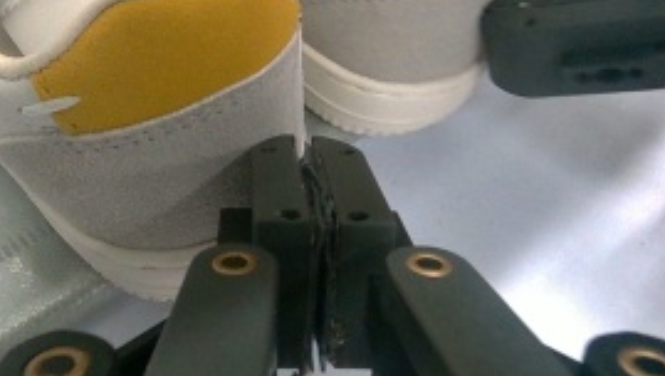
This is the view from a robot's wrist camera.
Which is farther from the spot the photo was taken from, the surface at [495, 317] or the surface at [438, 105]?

surface at [438, 105]

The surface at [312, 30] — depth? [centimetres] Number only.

14.1

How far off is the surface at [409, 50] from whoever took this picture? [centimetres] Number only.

14.2

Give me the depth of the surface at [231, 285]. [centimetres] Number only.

6.9

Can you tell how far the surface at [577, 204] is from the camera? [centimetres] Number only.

18.4

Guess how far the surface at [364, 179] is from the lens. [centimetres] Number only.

9.4

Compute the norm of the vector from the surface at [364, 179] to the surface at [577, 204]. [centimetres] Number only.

11.7

